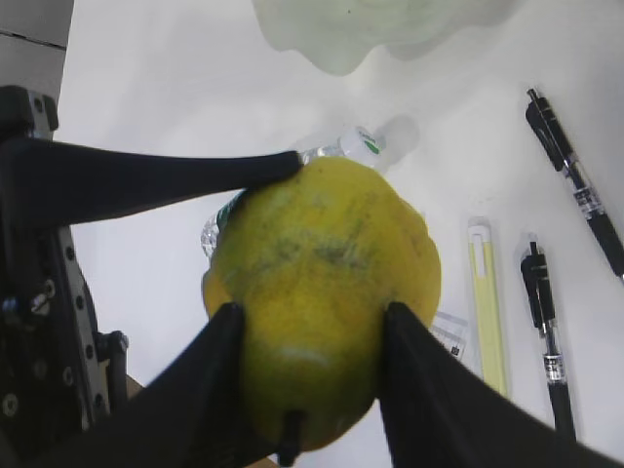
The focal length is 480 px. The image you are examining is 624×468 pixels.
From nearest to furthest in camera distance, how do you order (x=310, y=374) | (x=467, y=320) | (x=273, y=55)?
(x=310, y=374)
(x=467, y=320)
(x=273, y=55)

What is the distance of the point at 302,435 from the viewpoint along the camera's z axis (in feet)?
0.322

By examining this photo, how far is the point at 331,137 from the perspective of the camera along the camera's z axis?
426mm

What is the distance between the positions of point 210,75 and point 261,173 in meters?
0.421

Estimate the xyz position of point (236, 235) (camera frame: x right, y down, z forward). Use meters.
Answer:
(-0.021, 0.005, 0.129)

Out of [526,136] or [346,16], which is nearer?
[526,136]

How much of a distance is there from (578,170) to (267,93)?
28.2 centimetres

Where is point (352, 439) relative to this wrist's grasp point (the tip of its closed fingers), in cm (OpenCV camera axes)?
(3.4, 16.7, 29.2)

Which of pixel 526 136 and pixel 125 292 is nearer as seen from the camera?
pixel 526 136

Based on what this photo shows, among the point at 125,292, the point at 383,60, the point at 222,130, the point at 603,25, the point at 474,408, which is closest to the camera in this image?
the point at 474,408

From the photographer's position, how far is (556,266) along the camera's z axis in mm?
324

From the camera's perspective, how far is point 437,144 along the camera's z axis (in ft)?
1.218

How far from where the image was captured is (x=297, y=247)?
0.116m

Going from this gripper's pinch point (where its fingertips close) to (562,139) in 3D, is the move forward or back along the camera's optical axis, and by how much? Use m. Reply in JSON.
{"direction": "forward", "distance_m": 0.194}

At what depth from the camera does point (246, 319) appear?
0.359 ft

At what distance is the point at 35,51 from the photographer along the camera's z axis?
0.952 meters

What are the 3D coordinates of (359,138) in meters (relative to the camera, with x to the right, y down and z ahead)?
(0.034, -0.058, 0.361)

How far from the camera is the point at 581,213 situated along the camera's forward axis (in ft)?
1.034

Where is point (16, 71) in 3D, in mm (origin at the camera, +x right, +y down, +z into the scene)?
(-580, -279, 939)

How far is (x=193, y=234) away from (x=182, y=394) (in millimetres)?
466

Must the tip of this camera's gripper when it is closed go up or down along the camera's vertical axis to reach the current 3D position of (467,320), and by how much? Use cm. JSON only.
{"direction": "down", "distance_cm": 5.3}

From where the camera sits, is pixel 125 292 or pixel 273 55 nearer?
pixel 273 55

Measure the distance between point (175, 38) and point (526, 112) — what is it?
39.4 cm

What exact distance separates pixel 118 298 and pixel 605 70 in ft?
1.857

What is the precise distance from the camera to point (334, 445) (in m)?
0.424

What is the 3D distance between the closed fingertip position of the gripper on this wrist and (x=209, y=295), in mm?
30

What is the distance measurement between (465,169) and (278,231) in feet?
0.887
